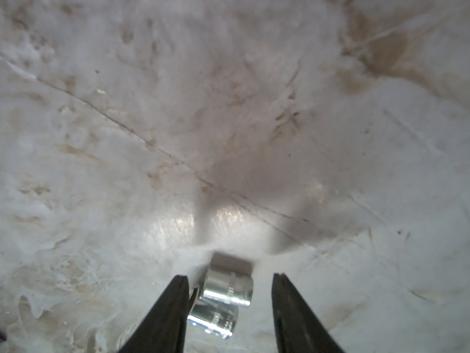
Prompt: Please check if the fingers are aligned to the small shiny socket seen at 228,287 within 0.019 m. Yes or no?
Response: yes

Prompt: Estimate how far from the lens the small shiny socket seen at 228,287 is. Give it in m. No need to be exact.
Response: 0.10 m

